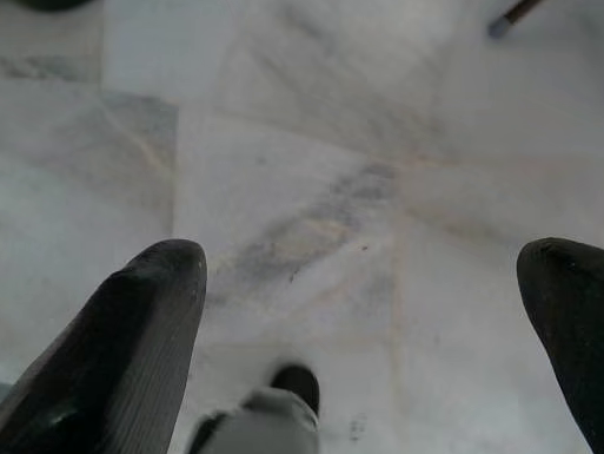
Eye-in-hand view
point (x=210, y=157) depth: 70 cm
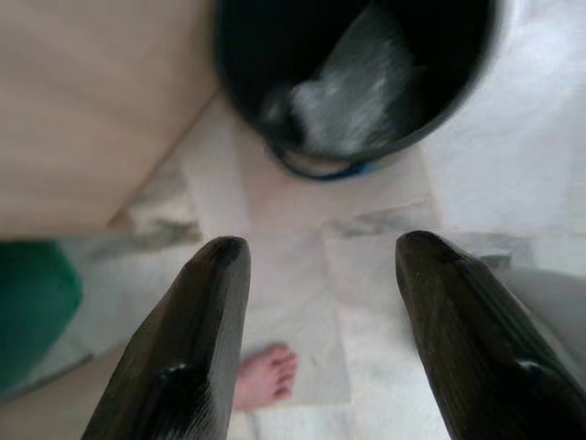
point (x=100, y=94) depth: 41 cm
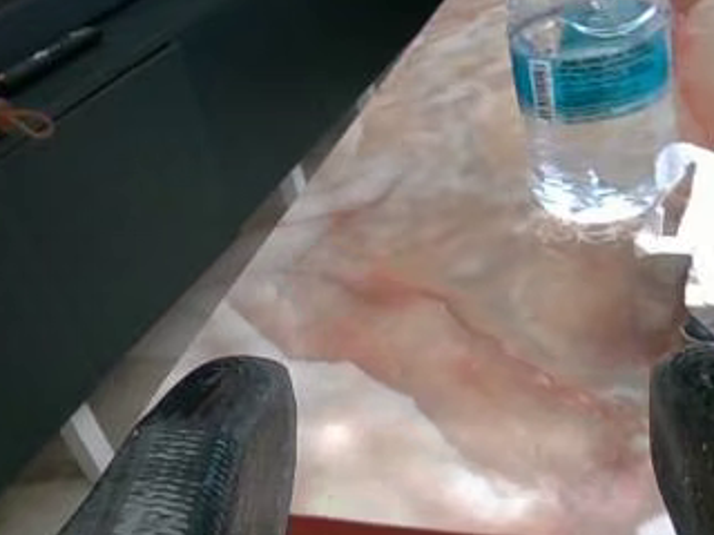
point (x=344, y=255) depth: 35 cm
